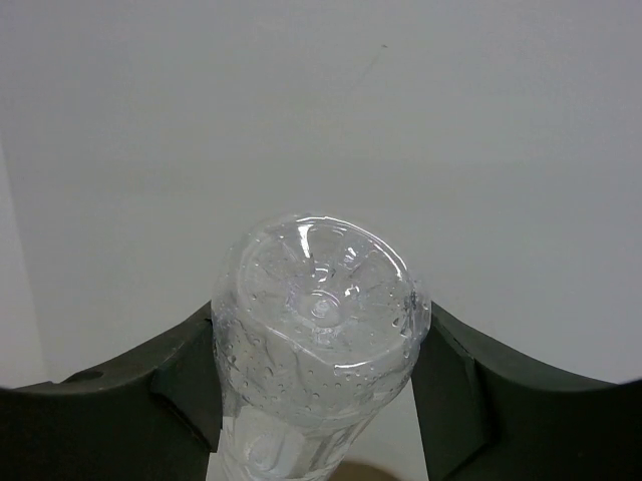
The depth of the white wall near (321, 110) is 0.409 metres.
In camera coordinates, point (562, 213) has a depth of 0.340 metres.
The distance from the camera to point (413, 46) minus the distance to point (168, 343) comes out to 0.269 metres.
From the viewpoint of this photo, point (238, 156) is 0.460 metres away.
Of point (554, 136) and point (473, 351), the more remote from the camera is point (554, 136).
